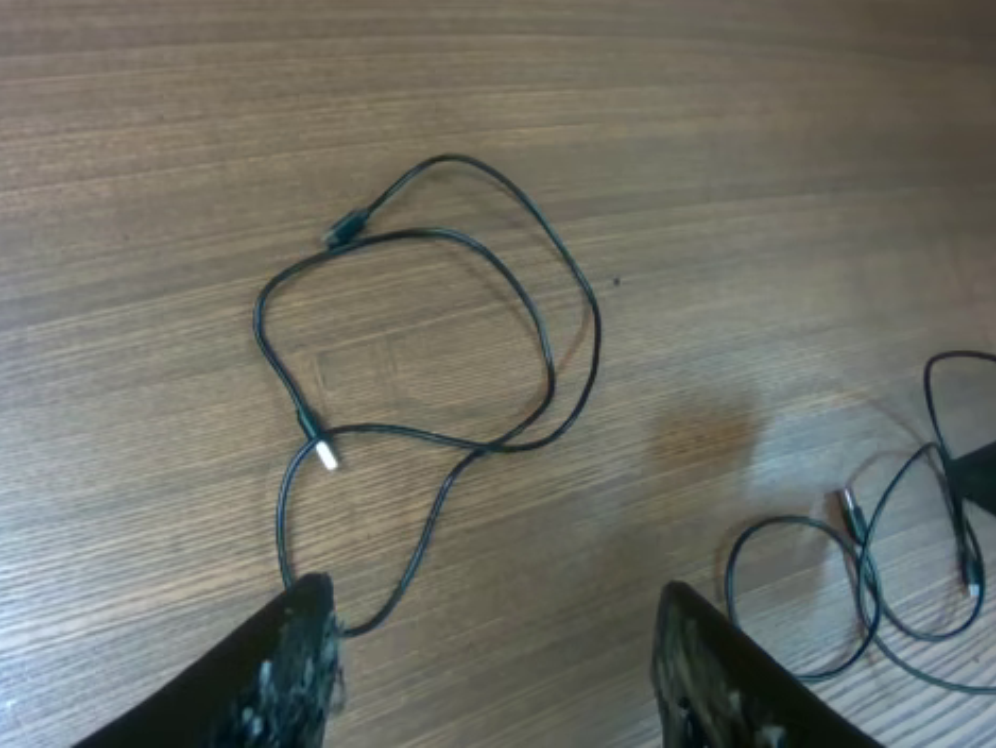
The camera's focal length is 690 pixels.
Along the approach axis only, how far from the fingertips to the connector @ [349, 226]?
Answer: 0.286 meters
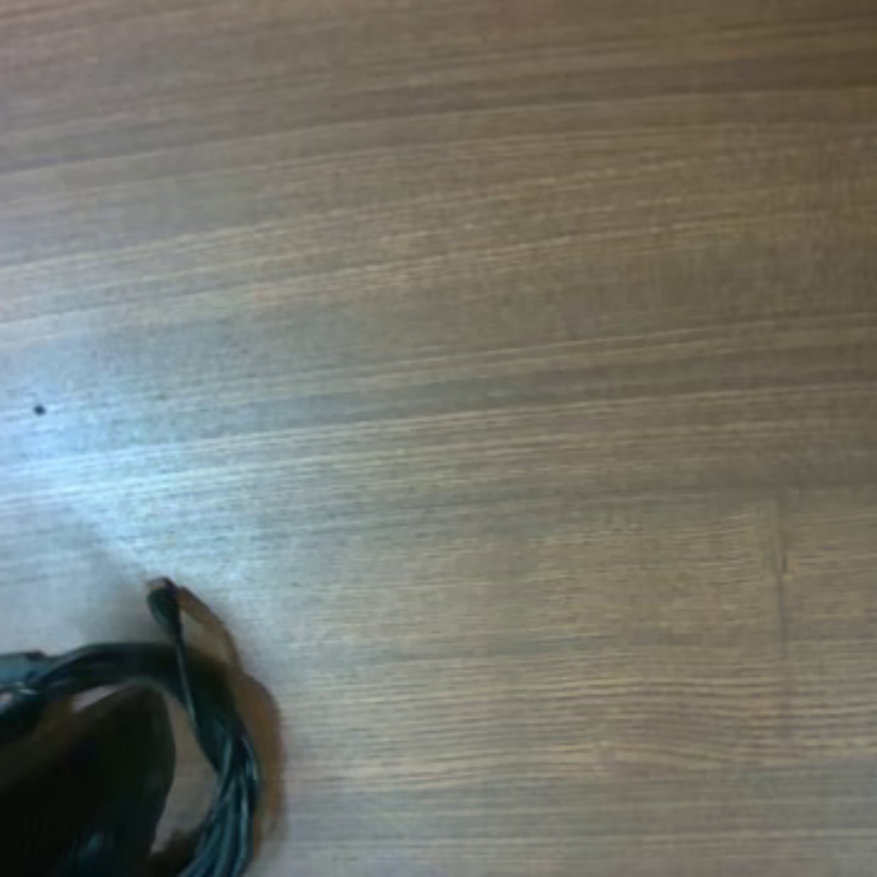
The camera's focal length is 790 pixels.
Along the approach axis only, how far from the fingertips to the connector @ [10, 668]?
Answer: 0.193 meters
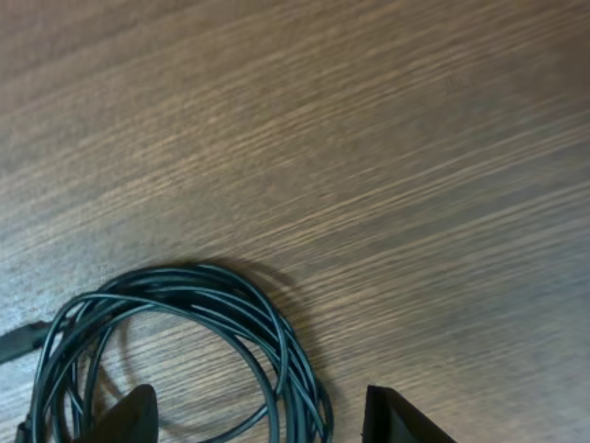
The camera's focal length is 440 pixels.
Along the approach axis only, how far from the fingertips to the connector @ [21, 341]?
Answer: 0.089 meters
